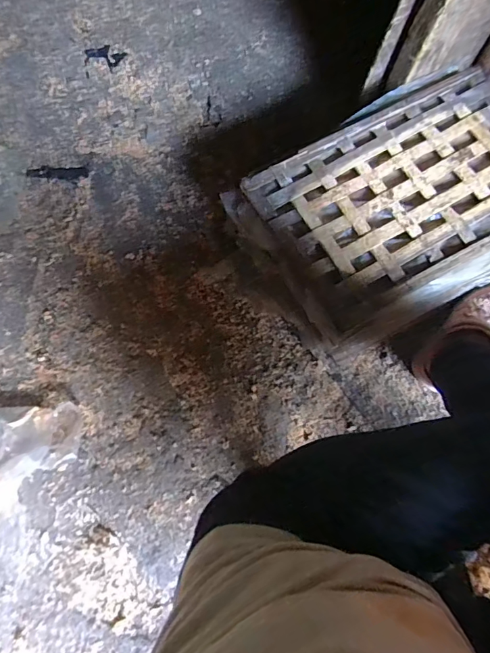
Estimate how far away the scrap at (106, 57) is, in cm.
122.5
